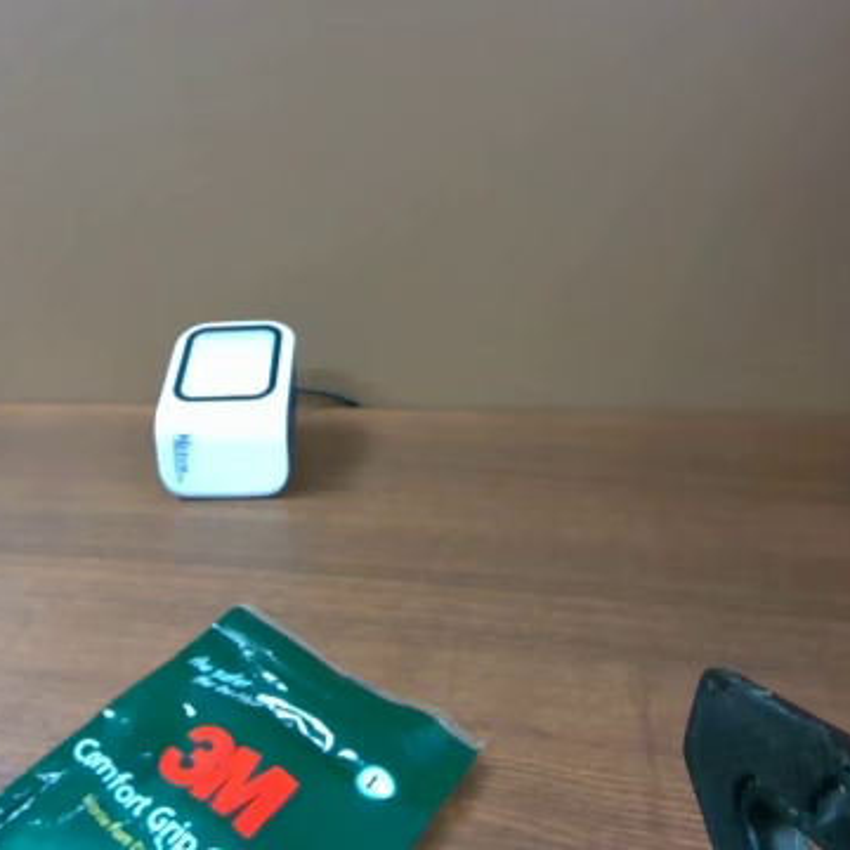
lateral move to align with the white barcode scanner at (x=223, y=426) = left: 6.6 cm
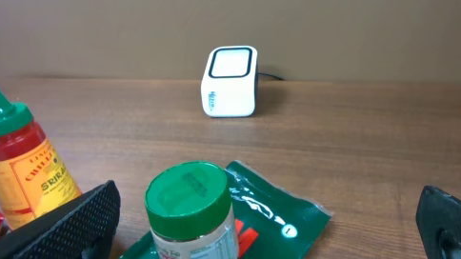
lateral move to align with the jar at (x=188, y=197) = left: 6.1 cm
